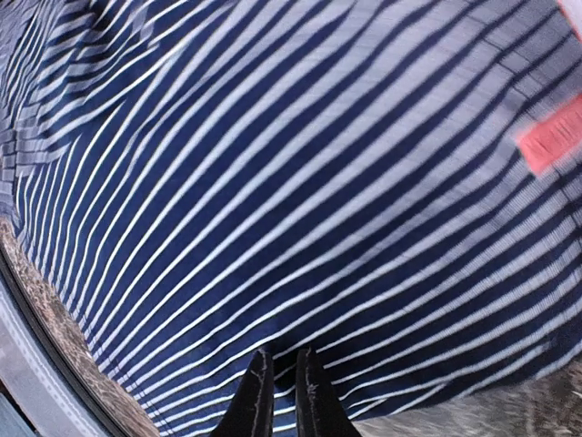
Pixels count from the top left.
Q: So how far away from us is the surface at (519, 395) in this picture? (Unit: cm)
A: 7.0 cm or so.
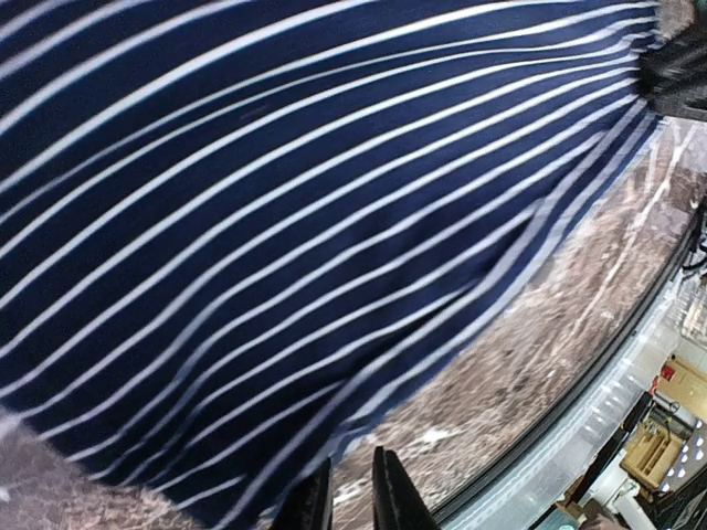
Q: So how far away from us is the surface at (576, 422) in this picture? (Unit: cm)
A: 26.7 cm or so.
